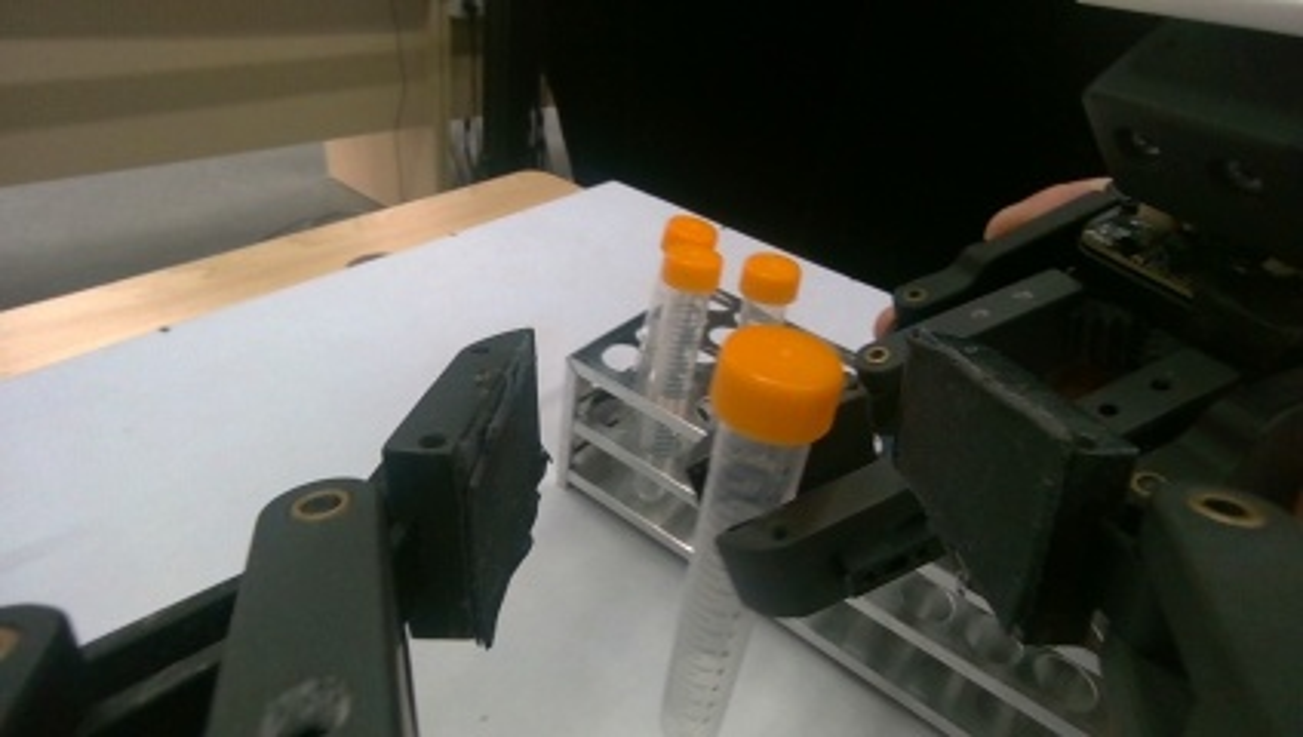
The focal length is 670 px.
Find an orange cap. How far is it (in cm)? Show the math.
Location: (775, 385)
Edge pixels: (716, 367), (837, 402)
Size in pixels = √((837 - 716)² + (402 - 367)²) = 126 px
Physical size ≈ 2.0 cm
Depth = focal length × physical size / size in pixels = 670 × 2.0 / 126 = 10.6 cm
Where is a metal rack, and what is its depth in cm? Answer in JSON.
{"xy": [917, 637], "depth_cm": 21.3}
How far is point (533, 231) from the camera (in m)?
0.52
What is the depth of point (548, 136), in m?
1.57
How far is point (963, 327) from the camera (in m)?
0.14
